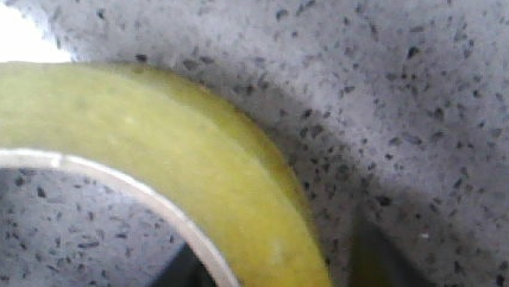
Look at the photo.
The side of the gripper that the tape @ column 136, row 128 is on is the left.
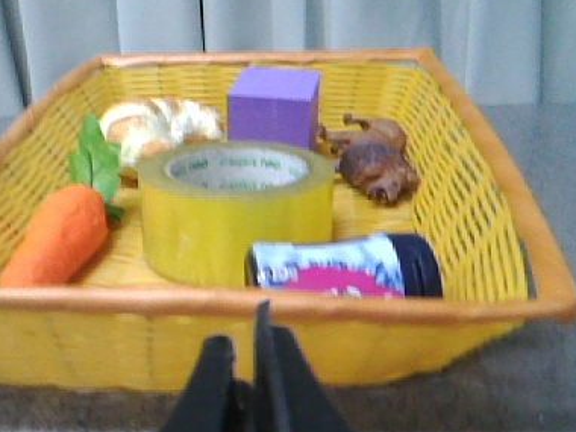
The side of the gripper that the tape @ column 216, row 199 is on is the left.
